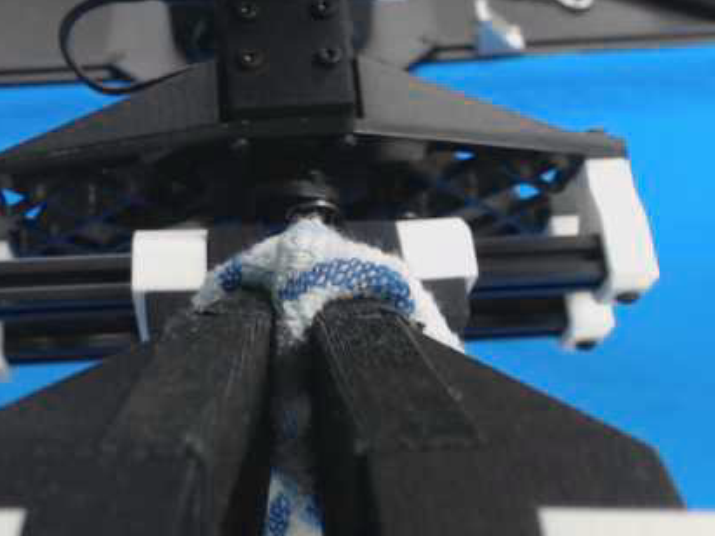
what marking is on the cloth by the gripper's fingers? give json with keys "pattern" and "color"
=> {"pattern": "band of small rings or net-like loops", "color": "blue"}
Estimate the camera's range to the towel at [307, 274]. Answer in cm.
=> 13.9 centimeters
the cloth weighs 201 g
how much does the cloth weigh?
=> 201 g
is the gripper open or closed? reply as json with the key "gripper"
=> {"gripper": "closed"}
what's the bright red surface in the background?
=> it's bright blue, not red
